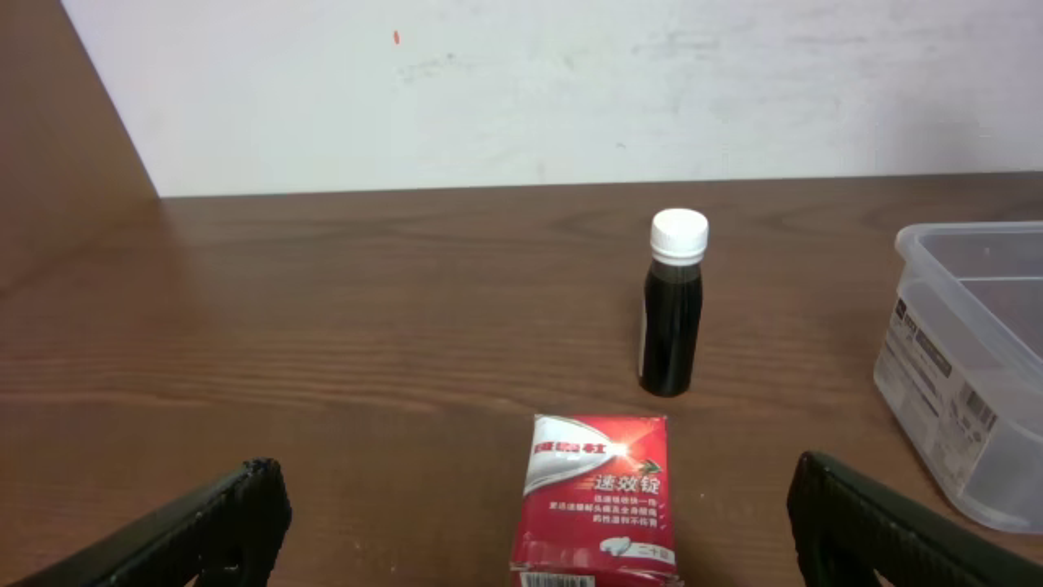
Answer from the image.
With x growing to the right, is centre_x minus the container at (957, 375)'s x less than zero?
Yes.
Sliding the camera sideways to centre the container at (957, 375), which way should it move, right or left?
Right.
